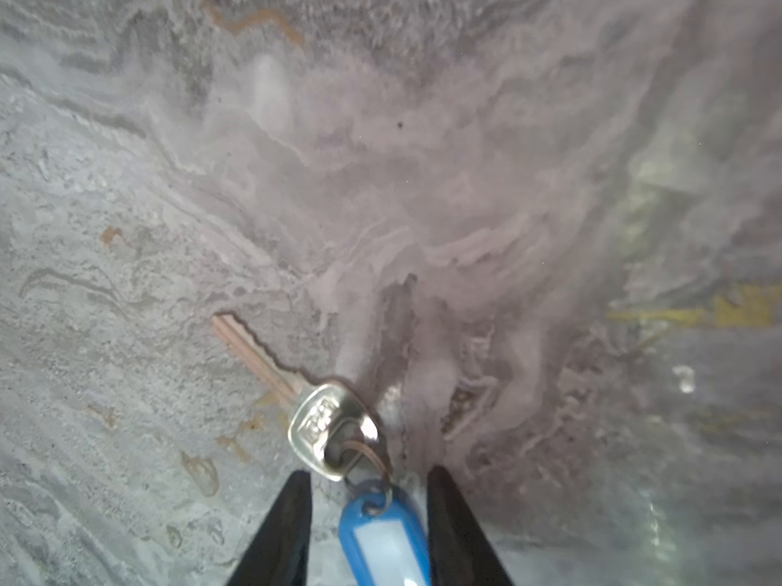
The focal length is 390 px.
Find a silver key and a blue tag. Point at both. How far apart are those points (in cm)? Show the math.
Silver key: at (326, 406), depth ≈ 10.2 cm
Blue tag: at (384, 541), depth ≈ 10.2 cm
Difference in the image plane ≈ 3.7 cm
Depth difference = 10.2 - 10.2 = 0.0 cm
Total distance = √(difference in the image plane² + depth difference²) = √(3.7² + 0.0²) = 3.7 cm
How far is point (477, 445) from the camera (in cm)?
9.0
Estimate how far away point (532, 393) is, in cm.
8.3
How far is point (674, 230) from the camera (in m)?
0.068
